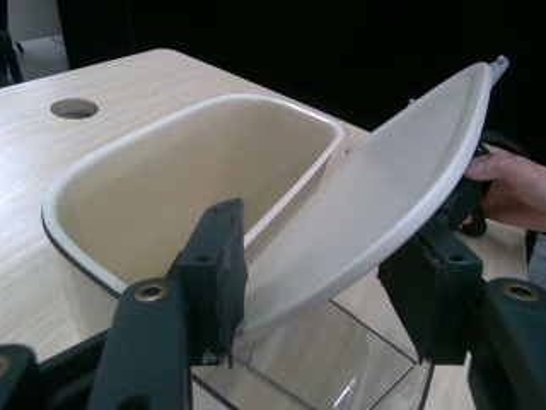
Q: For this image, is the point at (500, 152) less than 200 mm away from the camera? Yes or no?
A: no
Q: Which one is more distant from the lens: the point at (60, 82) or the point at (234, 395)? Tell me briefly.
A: The point at (60, 82) is further away.
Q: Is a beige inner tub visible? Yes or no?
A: yes
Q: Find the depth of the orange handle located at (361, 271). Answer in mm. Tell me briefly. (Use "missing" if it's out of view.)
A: missing
